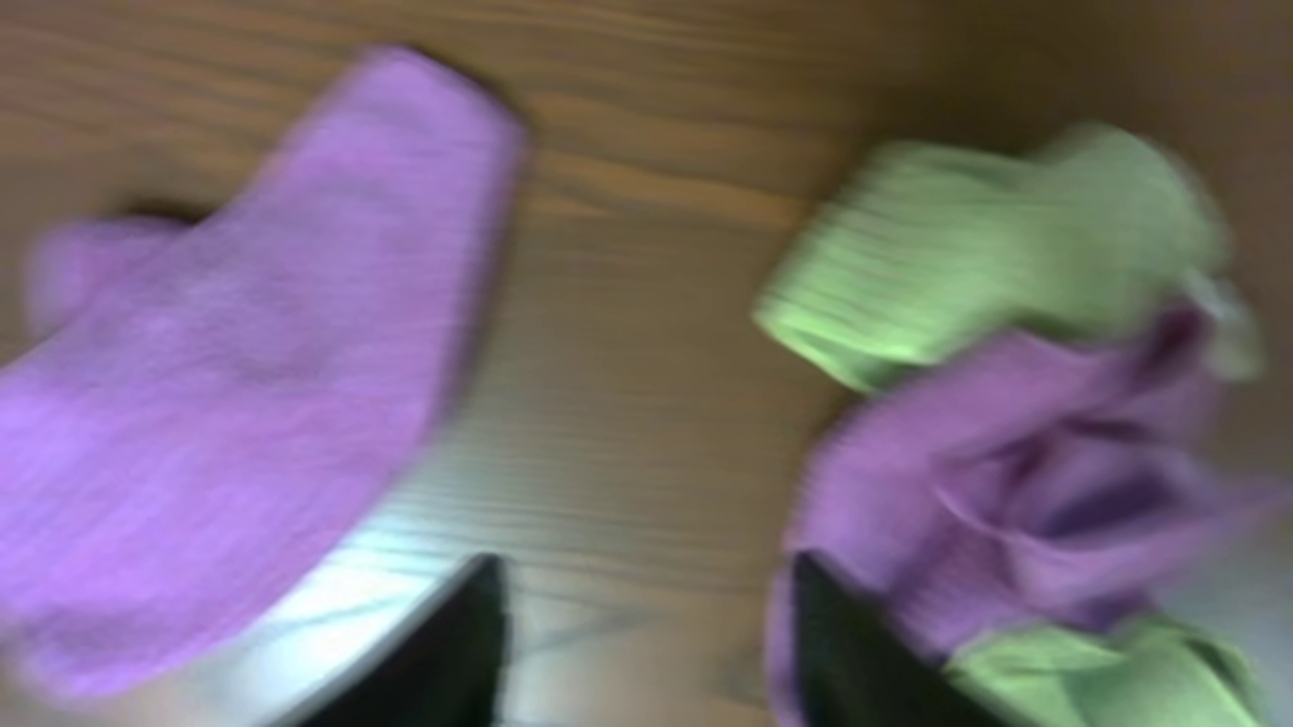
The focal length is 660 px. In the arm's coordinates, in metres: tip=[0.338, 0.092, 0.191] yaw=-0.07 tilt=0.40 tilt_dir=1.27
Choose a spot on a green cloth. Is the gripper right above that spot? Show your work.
Green cloth: pixel (1152, 677)
Spot straight below the gripper: (599, 419)
Error right in the picture ~ 0.237 m
Error up in the picture ~ -0.108 m
Picture right, in the arm's axes = (cos(yaw), sin(yaw)) = (cos(-0.07), sin(-0.07)) = (0.998, -0.070)
Picture up, in the arm's axes = (-sin(yaw), cos(yaw)) = (0.070, 0.998)
Move = error right * picture right + error up * picture up = 0.237 * (0.998, -0.070) + (-0.108) * (0.070, 0.998) = (0.229, -0.124) m
Goal = tip + move = (0.338, 0.092) + (0.229, -0.124) = (0.567, -0.032) m
Length of the move = sqrt(0.229**2 + (-0.124)**2) = 0.260 m
Lined up (within 0.02 m)? 0.260 >= 0.02, so no
